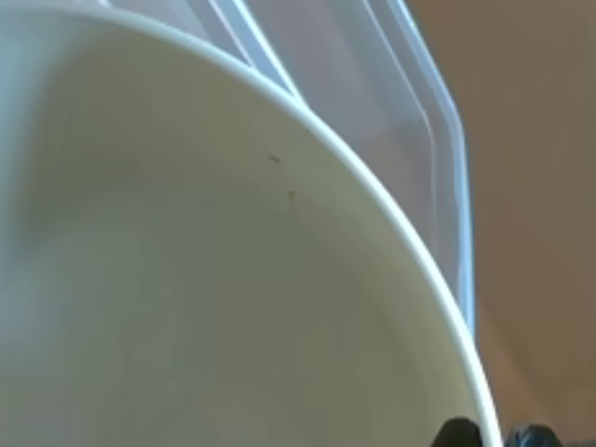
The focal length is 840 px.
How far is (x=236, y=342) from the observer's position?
5.39 inches

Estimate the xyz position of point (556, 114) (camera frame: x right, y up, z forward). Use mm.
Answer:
(215, 90, 675)

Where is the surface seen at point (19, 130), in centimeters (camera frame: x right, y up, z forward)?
(-3.8, 1.4, 13.1)

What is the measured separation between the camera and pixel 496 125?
0.692 meters

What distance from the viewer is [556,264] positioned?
76.0 centimetres

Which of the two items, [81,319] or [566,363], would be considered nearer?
[81,319]

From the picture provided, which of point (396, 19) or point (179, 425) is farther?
point (396, 19)

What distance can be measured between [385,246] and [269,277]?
0.029 meters

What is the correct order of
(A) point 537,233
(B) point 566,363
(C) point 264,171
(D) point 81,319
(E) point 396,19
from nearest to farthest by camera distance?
(C) point 264,171 → (D) point 81,319 → (E) point 396,19 → (A) point 537,233 → (B) point 566,363

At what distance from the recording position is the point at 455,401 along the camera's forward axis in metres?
0.105

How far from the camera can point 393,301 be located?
115 mm

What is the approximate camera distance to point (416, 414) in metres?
0.120

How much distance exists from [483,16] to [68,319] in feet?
1.828

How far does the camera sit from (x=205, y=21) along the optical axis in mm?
420

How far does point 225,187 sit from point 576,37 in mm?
575

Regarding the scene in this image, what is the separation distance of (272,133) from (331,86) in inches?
12.94

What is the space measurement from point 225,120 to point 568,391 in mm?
806

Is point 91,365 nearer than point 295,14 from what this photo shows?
Yes

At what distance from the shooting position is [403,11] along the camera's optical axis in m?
0.412

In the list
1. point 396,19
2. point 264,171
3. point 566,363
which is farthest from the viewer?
point 566,363

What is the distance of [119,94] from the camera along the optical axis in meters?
0.123

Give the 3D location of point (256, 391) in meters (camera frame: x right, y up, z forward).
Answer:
(-0.005, -0.026, 0.136)
